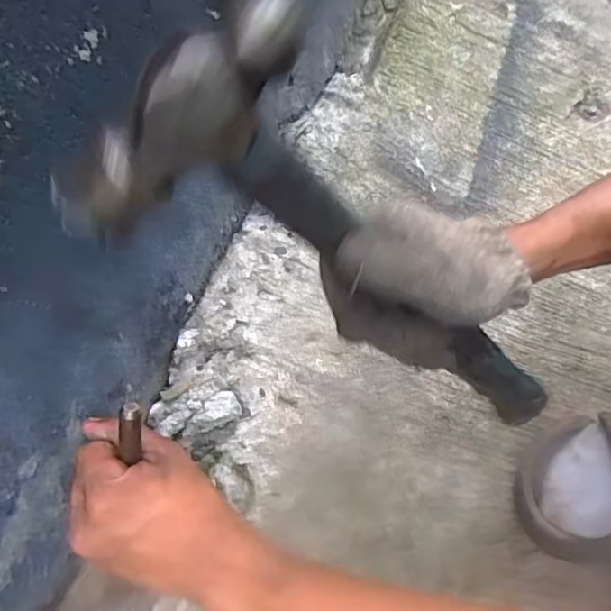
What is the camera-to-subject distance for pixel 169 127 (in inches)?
8.17

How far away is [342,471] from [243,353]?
14.0 cm

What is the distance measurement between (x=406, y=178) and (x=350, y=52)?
0.211m

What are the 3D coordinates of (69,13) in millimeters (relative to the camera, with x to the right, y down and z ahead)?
(-120, -150, 288)

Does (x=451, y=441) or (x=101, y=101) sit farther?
(x=451, y=441)

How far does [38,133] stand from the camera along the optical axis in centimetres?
29.0

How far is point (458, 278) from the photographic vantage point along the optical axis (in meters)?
0.275

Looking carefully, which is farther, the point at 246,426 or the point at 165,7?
the point at 246,426

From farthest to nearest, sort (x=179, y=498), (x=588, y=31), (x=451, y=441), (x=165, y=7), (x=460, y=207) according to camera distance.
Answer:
(x=588, y=31) > (x=460, y=207) > (x=451, y=441) > (x=165, y=7) > (x=179, y=498)

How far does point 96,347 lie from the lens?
385 mm

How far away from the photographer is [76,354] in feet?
1.200

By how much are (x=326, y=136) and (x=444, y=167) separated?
14.8cm

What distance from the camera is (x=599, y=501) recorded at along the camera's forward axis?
41.8 cm

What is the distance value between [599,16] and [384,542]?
0.907 m

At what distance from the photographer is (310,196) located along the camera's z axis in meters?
0.249

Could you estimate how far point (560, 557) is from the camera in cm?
44.5

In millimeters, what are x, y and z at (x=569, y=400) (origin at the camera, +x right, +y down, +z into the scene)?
(262, 94, 511)

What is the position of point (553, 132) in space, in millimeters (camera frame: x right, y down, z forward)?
(332, -231, 691)

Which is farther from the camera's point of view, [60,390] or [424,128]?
[424,128]

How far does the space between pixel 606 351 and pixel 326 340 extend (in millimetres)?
297

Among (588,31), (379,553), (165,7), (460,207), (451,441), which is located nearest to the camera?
(165,7)

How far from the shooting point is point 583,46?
2.644 ft

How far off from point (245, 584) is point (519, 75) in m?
0.729
